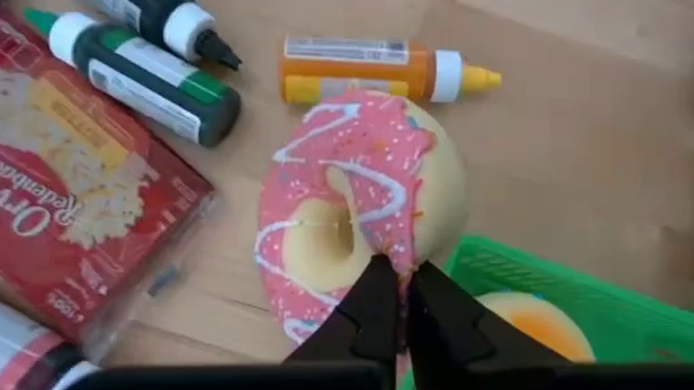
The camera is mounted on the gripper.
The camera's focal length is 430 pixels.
[INFO] range delta pixel (667, 76) minus pixel (402, 302): 6.5 inches
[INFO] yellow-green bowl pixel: No yellow-green bowl in this image
